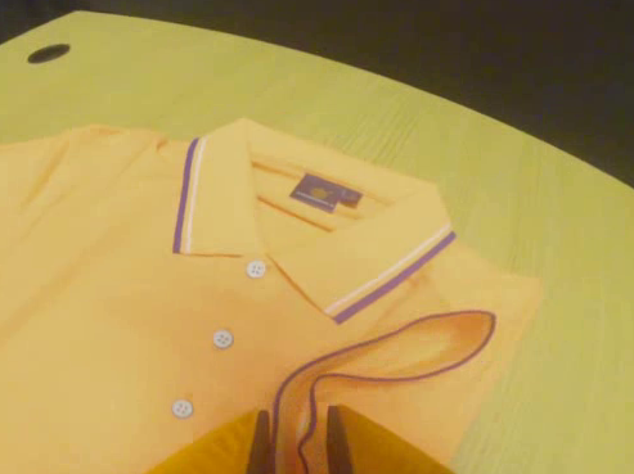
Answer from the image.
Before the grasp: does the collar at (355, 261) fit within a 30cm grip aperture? yep
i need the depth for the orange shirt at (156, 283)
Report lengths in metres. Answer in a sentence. The orange shirt at (156, 283) has a depth from the camera of 0.199m.
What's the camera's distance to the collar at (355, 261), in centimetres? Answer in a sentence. From the viewpoint of this photo, the collar at (355, 261) is 22.4cm away.
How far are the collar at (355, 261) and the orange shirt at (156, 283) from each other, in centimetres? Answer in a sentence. The segment joining the collar at (355, 261) and the orange shirt at (156, 283) has a length of 10.7cm.
